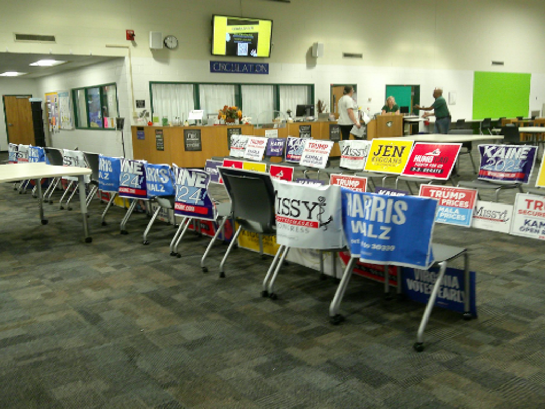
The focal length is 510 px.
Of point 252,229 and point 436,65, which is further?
point 436,65

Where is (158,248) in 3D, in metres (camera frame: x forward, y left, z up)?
(5.15, 1.17, -0.45)

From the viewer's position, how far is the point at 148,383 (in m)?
2.57

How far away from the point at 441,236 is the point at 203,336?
3.15 meters

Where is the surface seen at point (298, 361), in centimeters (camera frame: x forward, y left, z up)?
(276, -14, -85)

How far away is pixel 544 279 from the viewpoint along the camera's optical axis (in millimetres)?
3906

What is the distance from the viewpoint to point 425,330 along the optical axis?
311 cm

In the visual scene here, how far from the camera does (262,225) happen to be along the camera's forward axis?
384cm

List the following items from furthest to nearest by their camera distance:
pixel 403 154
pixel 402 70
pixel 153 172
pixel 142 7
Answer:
1. pixel 402 70
2. pixel 142 7
3. pixel 403 154
4. pixel 153 172

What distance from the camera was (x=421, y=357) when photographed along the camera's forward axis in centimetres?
278

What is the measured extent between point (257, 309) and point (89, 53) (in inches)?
349

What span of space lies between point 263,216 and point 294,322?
2.97 ft

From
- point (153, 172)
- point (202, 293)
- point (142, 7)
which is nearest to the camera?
point (202, 293)

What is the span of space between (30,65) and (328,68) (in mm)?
7783

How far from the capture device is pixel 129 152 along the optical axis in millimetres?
11635

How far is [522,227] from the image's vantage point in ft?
16.6

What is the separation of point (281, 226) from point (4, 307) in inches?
83.4

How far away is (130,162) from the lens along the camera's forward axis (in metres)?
5.57

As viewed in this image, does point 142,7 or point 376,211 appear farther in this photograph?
point 142,7

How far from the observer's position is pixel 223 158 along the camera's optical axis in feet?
26.6

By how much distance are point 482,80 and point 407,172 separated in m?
13.0

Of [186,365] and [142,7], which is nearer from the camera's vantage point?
[186,365]

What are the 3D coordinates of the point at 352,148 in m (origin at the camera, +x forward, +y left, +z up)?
(7.13, -1.12, 0.79)
